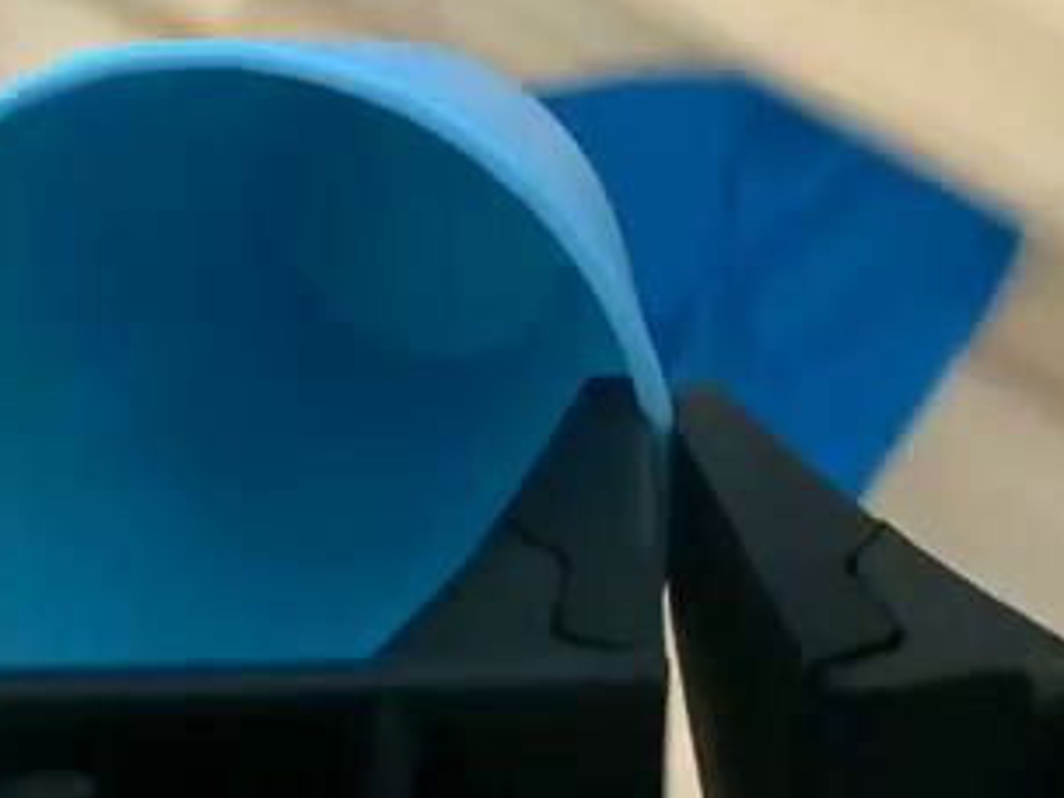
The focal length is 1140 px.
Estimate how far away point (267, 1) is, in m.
0.544
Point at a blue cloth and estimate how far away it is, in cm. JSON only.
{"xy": [813, 260], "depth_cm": 42.1}
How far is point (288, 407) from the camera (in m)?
0.167
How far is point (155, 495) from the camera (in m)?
0.140
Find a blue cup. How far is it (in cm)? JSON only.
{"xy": [232, 288], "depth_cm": 16.6}
